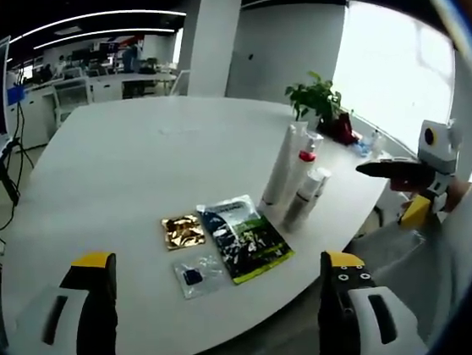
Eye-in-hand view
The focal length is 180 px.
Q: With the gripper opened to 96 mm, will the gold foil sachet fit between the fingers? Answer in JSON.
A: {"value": true}
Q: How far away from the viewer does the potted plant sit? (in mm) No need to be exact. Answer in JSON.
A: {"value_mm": 834}
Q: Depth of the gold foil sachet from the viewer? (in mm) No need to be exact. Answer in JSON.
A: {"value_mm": 280}
